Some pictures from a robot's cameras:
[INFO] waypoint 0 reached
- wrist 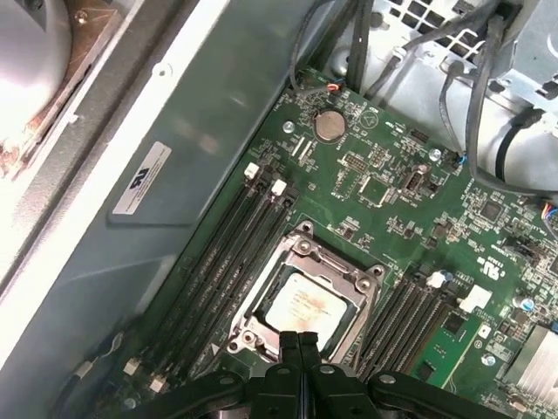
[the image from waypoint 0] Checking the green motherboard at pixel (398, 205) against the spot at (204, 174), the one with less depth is the spot at (204, 174).
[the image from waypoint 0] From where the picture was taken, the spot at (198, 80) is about 0.124 meters away.
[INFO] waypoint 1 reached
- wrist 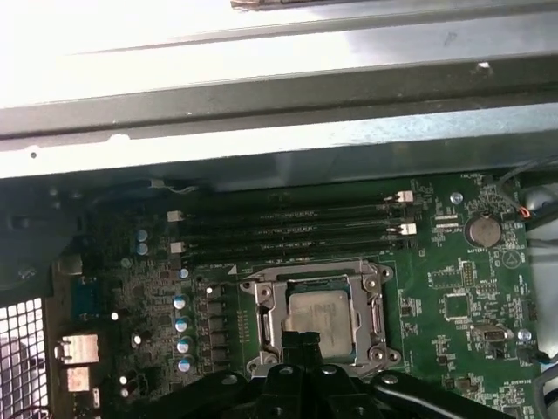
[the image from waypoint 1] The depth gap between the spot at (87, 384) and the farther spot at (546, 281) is 0.034 meters.
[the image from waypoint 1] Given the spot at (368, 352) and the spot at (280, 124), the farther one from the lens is the spot at (368, 352).
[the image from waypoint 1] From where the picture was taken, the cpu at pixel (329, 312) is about 0.224 meters away.
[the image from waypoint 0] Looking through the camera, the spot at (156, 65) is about 0.088 meters away.
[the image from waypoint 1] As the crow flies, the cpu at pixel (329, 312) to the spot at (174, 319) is 0.104 meters.
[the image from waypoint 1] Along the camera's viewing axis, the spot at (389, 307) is 0.231 meters out.
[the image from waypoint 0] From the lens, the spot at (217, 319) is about 0.230 meters away.
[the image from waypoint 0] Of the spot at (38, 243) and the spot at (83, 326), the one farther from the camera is the spot at (83, 326).
